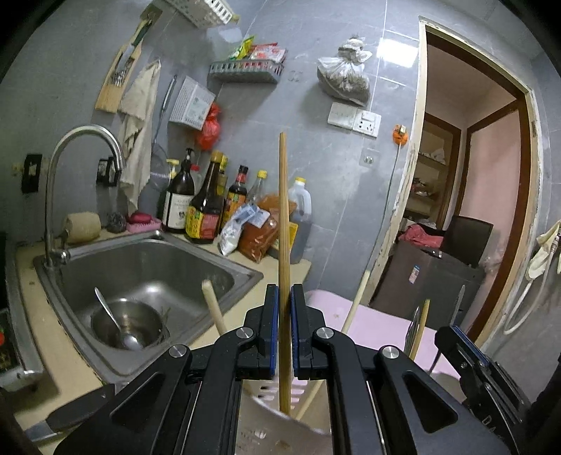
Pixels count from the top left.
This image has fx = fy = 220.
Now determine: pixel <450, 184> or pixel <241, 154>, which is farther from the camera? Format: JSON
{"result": "pixel <450, 184>"}

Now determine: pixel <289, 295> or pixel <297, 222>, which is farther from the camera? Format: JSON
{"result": "pixel <297, 222>"}

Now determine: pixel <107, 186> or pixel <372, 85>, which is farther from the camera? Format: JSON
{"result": "pixel <372, 85>"}

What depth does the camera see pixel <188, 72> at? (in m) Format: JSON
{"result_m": 0.515}

